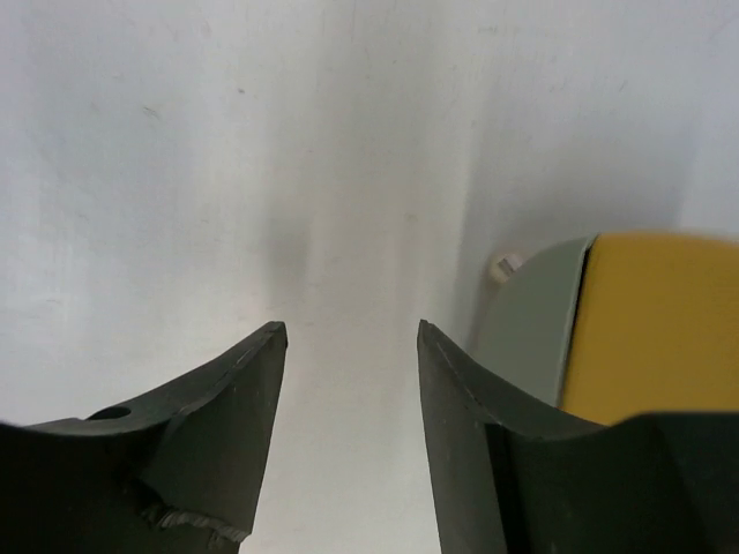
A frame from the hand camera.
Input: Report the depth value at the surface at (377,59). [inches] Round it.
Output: Maybe 10 inches.
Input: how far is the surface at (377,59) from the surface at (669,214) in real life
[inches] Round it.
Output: Around 10 inches, point to point.
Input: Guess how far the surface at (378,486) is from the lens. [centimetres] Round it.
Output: 30 centimetres from the camera.
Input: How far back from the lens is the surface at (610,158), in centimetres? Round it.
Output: The surface at (610,158) sits about 31 centimetres away.
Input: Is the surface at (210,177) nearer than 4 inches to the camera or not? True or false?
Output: false
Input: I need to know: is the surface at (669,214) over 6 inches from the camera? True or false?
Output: true
